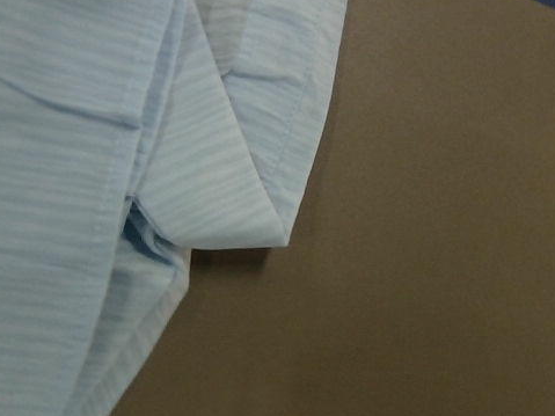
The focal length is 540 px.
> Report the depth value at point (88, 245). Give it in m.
about 0.180 m
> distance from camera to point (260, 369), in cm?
about 20.3 cm
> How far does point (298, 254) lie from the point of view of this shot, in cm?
about 21.2 cm
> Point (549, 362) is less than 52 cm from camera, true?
yes
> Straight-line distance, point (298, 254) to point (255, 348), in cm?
about 4.0 cm
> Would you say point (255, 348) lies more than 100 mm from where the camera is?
yes
